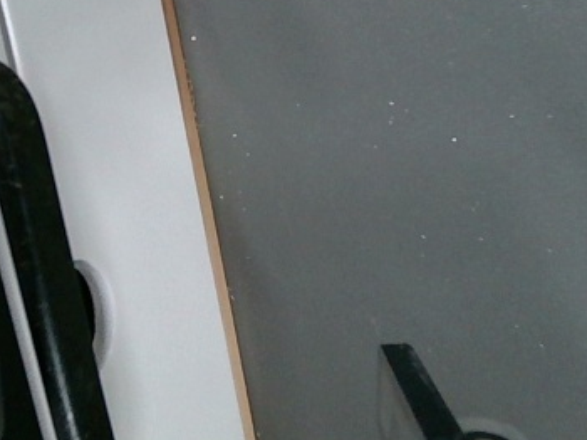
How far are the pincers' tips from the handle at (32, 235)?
About 5.8 cm
